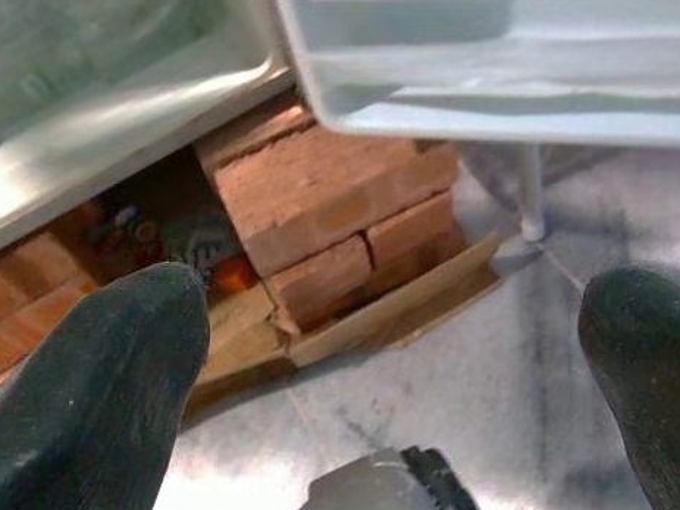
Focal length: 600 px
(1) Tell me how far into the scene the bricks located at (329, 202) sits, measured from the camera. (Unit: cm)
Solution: 52.5
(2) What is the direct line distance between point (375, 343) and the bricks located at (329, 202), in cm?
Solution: 20.2
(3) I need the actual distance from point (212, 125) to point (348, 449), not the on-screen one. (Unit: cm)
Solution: 34.4
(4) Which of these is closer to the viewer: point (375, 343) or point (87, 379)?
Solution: point (87, 379)
